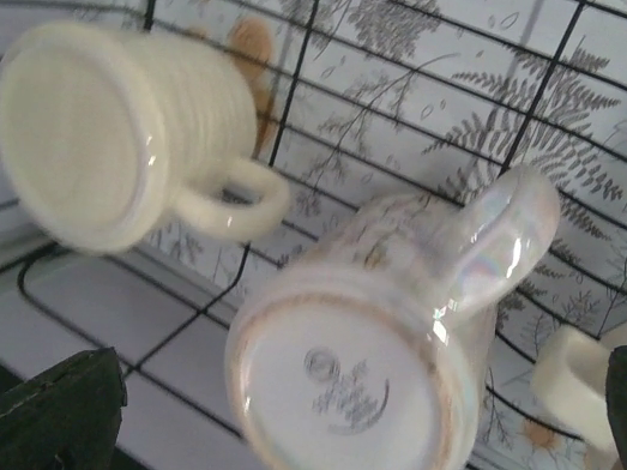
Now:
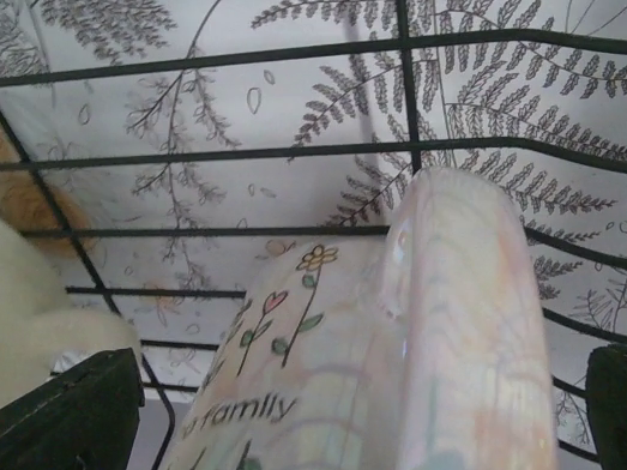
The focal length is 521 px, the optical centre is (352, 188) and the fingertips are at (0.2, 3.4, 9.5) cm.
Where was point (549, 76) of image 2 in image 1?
[579, 173]
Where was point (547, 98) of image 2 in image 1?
[573, 184]
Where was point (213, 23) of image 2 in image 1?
[433, 65]
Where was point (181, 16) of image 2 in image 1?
[419, 54]
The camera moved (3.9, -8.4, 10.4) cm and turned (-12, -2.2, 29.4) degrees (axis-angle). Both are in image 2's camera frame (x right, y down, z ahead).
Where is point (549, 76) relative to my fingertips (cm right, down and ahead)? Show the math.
Same point in image 1: (579, 173)
Lens distortion: small
Without the rotation = (579, 173) rotated by (12, 2.2, -29.4) degrees = (547, -59)
Parallax in y = -59 − 76 = -135 px
Pixels from centre = -59 − 188 = -247 px
Depth = (focal length × move down − pixels from centre × move ahead) / parallax = (521 × (-8.4) − (-247) × 10.4) / (-135) = (-4376.4 − (-2568.8)) / (-135) = -1807.6 / (-135) = 13.4 cm
Right of the camera = (x − centre x) × depth / focal length = (549 − 352) × 13.4 / 521 = 5.1 cm
Down from the camera = (y − centre y) × depth / focal length = (76 − 188) × 13.4 / 521 = -2.9 cm
Offset = (right, down, depth) − fingertips = (5.1, -2.9, 13.4) − (0.2, 3.4, 9.5) = (4.9, -6.3, 3.9) cm
Between the fingers? no
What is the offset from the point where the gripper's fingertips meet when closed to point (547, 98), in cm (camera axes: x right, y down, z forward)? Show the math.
Same point in image 1: (573, 184)
Lens distortion: small
Without the rotation = (573, 184) rotated by (12, 2.2, -29.4) degrees = (546, -45)
Parallax in y = -45 − 98 = -143 px
Pixels from centre = -45 − 188 = -233 px
Depth = (focal length × move down − pixels from centre × move ahead) / parallax = (521 × (-8.4) − (-233) × 10.4) / (-143) = (-4376.4 − (-2423.2)) / (-143) = -1953.2 / (-143) = 13.7 cm
Right of the camera = (x − centre x) × depth / focal length = (547 − 352) × 13.7 / 521 = 5.1 cm
Down from the camera = (y − centre y) × depth / focal length = (98 − 188) × 13.7 / 521 = -2.4 cm
Offset = (right, down, depth) − fingertips = (5.1, -2.4, 13.7) − (0.2, 3.4, 9.5) = (4.9, -5.8, 4.2) cm
Between the fingers? no
